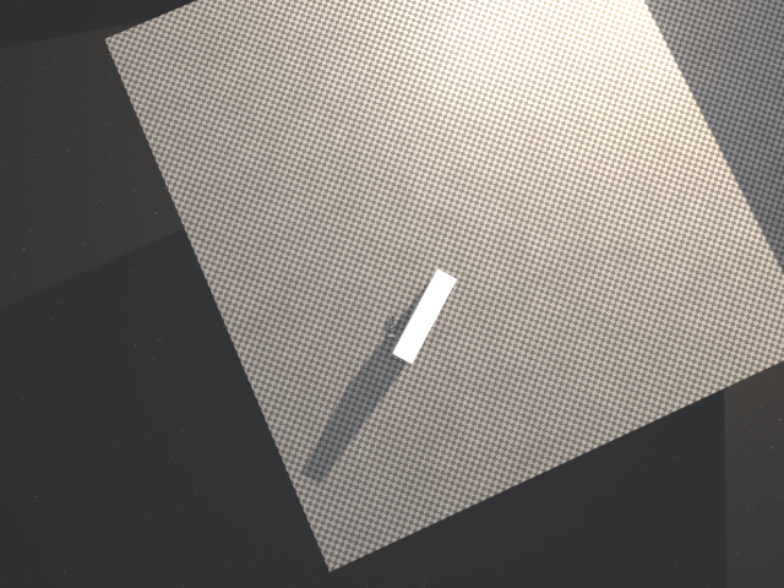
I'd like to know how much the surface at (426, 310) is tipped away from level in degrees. 0 deg
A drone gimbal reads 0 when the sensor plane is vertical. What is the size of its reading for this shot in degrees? 85 deg
